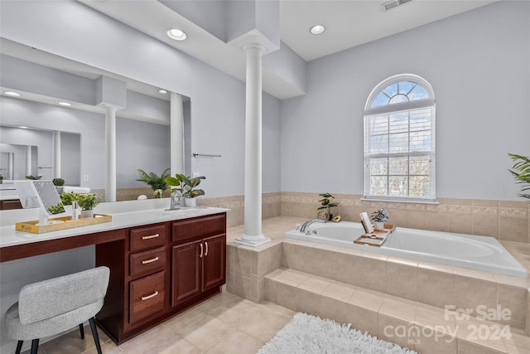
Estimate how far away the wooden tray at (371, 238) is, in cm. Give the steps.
Edge pixels: (354, 239), (386, 239)
Actual size ≈ 32.9 cm
Apparent size = 386 − 354 = 32 px
Focal length ≈ 240 px
Distance from the camera = focal length × actual size ÷ apparent size = 240 × 32.9 ÷ 32 = 246.8 cm
